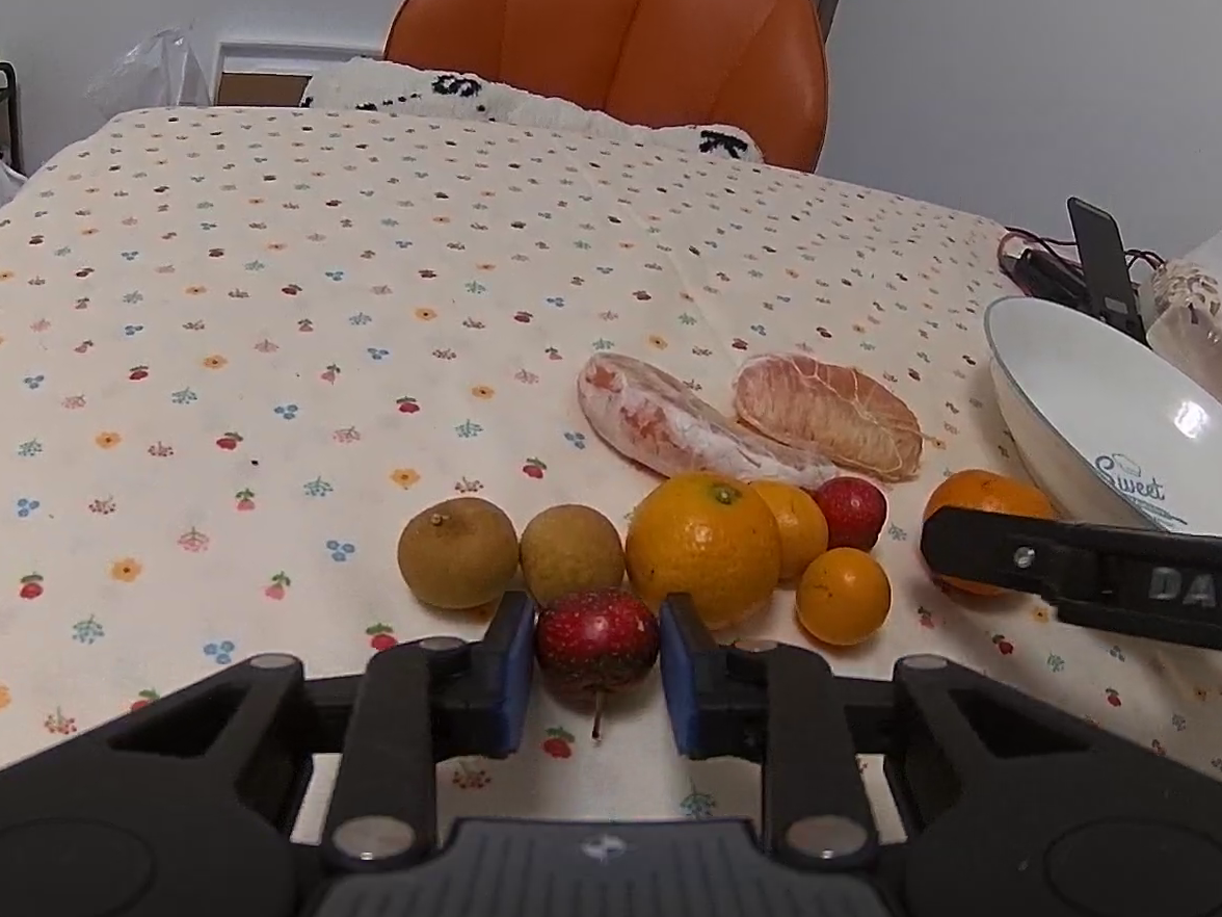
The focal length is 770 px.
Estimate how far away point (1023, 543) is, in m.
0.15
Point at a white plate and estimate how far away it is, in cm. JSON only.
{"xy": [1119, 434], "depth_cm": 32.6}
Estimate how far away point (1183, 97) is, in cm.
79.2
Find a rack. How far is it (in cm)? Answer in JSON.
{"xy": [5, 96], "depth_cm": 117.7}
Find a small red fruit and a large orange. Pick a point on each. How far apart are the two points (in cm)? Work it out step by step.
Small red fruit: pixel (594, 640), depth ≈ 14.3 cm
Large orange: pixel (704, 538), depth ≈ 17.3 cm
Gap in the image plane ≈ 2.9 cm
Depth gap = 17.3 − 14.3 = 3.0 cm
Total distance = √(gap in the image plane² + depth gap²) = √(2.9² + 3.0²) = 4.2 cm
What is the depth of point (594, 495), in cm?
21.9
